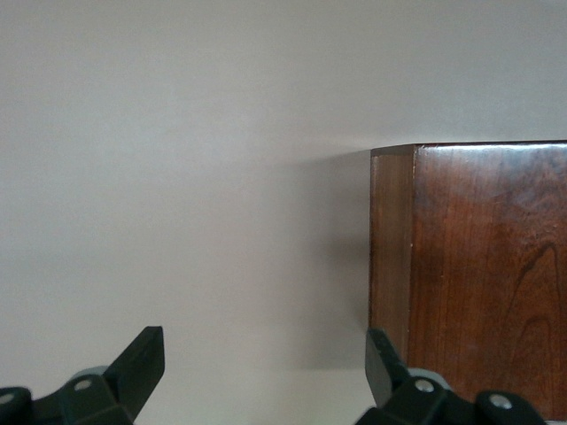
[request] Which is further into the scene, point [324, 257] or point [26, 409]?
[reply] point [324, 257]
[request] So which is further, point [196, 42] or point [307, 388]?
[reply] point [307, 388]
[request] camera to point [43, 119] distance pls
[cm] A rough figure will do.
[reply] 58
